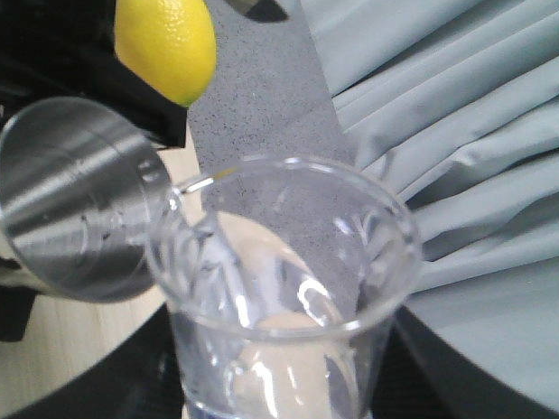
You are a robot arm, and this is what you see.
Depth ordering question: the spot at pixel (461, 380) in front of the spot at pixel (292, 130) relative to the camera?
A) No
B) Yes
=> B
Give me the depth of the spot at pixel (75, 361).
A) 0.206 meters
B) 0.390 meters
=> A
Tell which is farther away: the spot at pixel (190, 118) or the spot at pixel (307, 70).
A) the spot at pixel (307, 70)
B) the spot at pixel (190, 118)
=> A
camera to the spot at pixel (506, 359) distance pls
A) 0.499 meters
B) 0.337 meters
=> A
